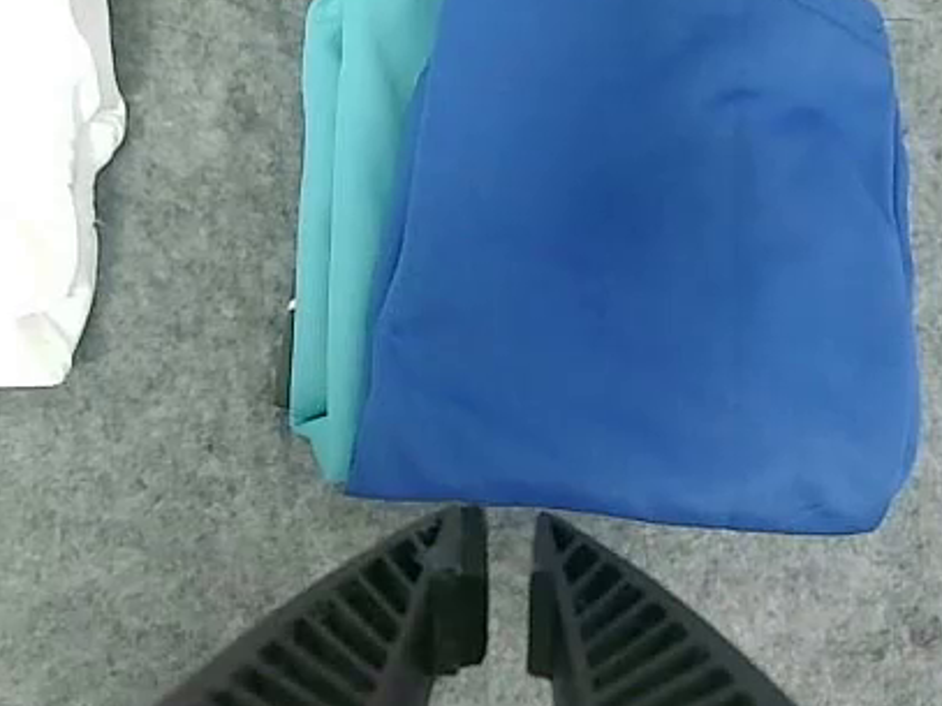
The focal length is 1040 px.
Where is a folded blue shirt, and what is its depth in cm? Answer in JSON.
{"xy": [649, 204], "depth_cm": 27.6}
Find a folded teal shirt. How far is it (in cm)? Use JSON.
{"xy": [343, 163], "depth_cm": 26.6}
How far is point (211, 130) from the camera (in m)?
0.29
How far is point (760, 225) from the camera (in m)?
0.28
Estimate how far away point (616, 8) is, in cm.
27.3
